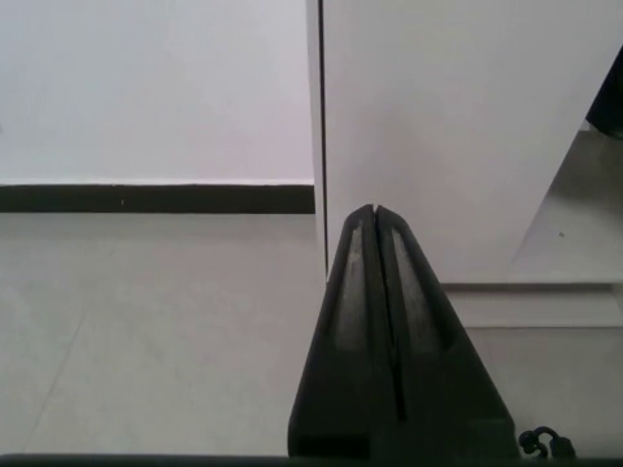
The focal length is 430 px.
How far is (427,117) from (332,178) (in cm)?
9.9

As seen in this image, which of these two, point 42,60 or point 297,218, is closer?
point 42,60

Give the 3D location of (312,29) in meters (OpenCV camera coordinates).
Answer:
(0.000, -0.140, 0.289)

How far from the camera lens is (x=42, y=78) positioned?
59.5cm

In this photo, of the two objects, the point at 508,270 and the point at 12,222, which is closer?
the point at 508,270

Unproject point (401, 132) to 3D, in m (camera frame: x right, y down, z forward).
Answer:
(0.075, -0.084, 0.348)

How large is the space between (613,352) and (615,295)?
88 mm

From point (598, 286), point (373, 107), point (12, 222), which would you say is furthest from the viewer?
point (12, 222)

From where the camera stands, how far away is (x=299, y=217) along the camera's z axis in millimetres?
737

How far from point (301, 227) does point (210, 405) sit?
0.314 metres

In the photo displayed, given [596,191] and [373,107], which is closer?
[373,107]

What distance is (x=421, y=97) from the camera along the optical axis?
1.066ft

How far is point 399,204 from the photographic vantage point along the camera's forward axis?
1.342ft

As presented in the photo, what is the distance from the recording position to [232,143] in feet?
2.156

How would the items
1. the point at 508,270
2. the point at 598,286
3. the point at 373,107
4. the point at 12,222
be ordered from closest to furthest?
the point at 373,107, the point at 508,270, the point at 598,286, the point at 12,222

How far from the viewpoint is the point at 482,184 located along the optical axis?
387 millimetres

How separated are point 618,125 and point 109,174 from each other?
2.307 ft

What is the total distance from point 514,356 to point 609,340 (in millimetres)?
152

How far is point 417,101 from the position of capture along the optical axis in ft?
1.072

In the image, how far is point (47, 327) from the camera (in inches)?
24.92

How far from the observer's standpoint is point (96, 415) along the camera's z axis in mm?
550

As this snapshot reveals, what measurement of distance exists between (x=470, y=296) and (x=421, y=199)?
28.0cm

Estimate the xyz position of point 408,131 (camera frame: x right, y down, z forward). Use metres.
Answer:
(0.081, -0.085, 0.348)
